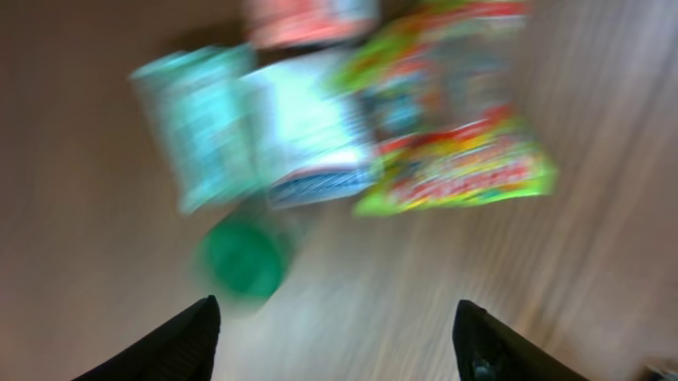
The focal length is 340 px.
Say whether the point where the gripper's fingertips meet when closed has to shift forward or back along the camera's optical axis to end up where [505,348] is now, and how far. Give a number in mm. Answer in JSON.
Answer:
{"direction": "back", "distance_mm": 28}

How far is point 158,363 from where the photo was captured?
64 millimetres

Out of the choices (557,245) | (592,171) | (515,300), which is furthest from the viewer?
(515,300)

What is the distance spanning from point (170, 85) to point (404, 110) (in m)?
0.192

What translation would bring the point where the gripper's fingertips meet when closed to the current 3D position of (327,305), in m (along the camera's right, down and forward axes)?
(-0.008, 0.081, 0.247)

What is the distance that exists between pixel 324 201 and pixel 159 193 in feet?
0.547

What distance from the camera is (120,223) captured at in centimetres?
35.7

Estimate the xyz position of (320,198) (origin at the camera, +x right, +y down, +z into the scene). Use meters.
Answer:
(-0.013, 0.008, 0.286)

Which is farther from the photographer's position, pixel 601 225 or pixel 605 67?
pixel 601 225

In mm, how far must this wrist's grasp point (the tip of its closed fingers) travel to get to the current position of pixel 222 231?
175

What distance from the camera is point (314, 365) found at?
368 mm

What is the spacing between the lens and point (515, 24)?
0.800 ft

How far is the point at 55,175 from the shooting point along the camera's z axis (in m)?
0.353

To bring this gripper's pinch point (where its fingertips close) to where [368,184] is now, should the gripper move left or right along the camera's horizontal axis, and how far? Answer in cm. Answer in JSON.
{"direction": "right", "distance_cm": 2.6}

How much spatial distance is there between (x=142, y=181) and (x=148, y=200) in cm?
2.0

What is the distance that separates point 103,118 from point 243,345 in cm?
27.3

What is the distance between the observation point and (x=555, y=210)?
0.277 metres

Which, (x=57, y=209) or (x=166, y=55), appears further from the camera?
(x=57, y=209)

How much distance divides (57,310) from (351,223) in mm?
381

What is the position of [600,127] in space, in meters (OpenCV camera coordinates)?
(0.197, -0.046, 0.254)

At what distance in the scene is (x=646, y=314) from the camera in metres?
0.289

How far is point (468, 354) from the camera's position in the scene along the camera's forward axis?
3.31 inches

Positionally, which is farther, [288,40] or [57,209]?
[57,209]

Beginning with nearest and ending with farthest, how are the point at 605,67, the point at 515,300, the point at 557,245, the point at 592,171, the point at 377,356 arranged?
the point at 605,67, the point at 592,171, the point at 557,245, the point at 515,300, the point at 377,356

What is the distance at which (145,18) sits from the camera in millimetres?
288

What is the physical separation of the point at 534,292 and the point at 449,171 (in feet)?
0.467

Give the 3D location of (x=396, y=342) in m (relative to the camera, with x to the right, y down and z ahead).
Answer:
(0.061, 0.153, 0.341)
